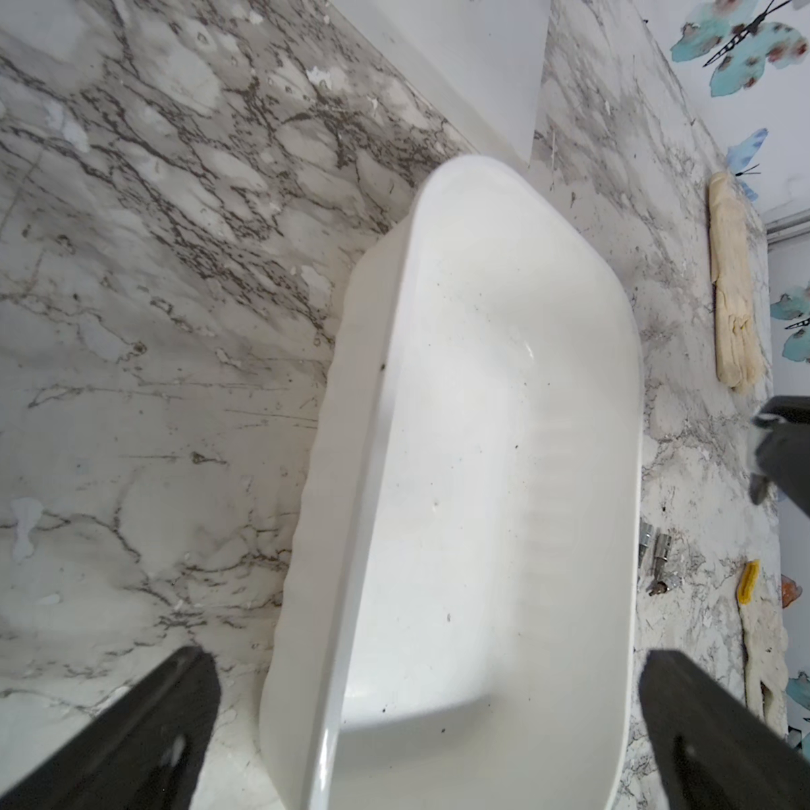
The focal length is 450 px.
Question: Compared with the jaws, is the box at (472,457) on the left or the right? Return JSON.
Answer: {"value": "right"}

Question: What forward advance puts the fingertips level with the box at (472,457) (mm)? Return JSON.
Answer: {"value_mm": 147}

